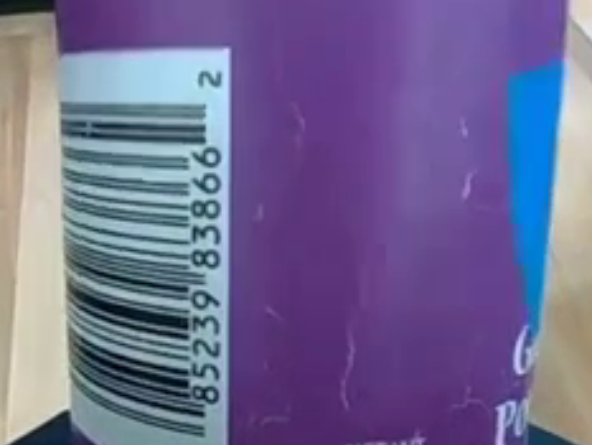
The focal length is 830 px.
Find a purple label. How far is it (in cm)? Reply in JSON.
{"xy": [311, 75], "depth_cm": 5.8}
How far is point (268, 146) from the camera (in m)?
0.060
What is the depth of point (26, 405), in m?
0.323
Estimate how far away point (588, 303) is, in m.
0.356
